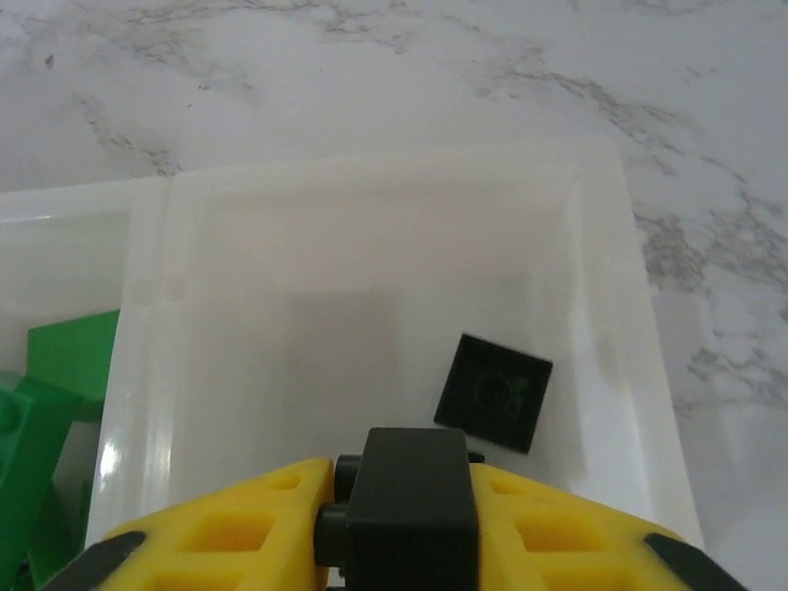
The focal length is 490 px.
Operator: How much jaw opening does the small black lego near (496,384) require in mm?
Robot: 31 millimeters.
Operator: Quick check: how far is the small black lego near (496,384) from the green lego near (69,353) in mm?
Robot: 147 millimeters.
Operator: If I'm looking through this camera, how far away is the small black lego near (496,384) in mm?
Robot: 160 millimeters.
